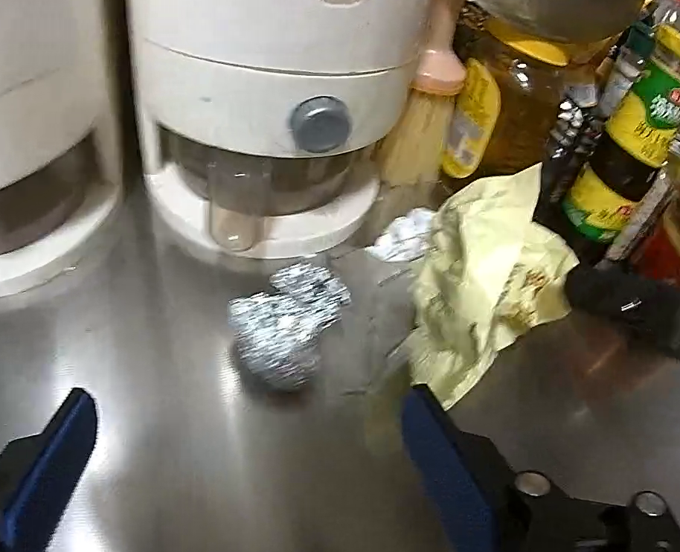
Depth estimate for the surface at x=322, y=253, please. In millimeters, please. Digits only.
270
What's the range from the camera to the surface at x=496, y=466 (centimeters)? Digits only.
8.7
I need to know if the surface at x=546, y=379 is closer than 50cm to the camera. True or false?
True
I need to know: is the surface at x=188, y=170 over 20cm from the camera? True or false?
True
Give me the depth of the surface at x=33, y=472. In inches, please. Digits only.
2.7
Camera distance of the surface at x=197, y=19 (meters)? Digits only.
0.153
